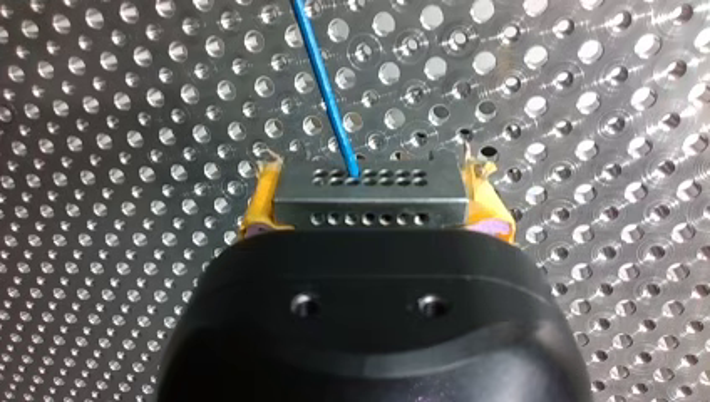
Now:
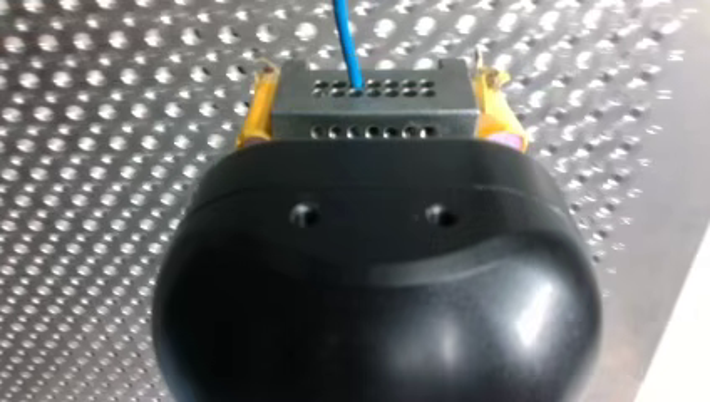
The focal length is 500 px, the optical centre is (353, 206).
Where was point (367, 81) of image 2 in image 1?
moved
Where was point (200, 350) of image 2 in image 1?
on the gripper
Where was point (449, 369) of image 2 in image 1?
out of view
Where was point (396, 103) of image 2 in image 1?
moved
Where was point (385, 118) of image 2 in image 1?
moved
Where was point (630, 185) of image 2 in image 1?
out of view
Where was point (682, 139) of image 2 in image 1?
out of view
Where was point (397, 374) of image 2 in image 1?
out of view
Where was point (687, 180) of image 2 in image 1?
out of view
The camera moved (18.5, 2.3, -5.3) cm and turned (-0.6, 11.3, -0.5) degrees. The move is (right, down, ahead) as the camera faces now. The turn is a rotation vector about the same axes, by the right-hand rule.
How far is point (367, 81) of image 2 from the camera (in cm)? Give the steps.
Match in image 1: it moved, so can't triangulate
Depth ≈ 12.5 cm
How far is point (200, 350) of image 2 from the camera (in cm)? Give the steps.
Match in image 1: it moves with the camera, so can't triangulate
Depth ≈ 7.5 cm
